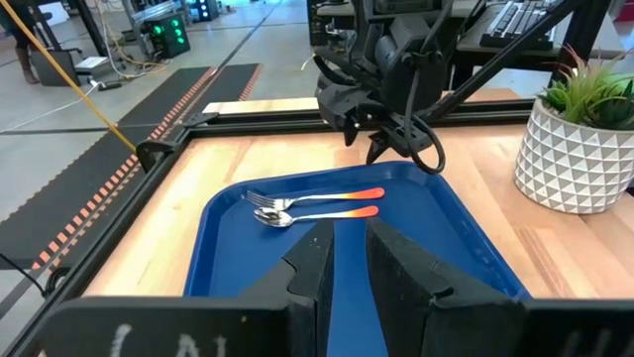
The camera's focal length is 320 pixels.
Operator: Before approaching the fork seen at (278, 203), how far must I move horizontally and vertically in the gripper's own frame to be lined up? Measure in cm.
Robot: 7.2 cm to the left, then 13.7 cm down
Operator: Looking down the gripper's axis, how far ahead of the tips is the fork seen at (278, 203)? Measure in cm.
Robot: 33.8 cm
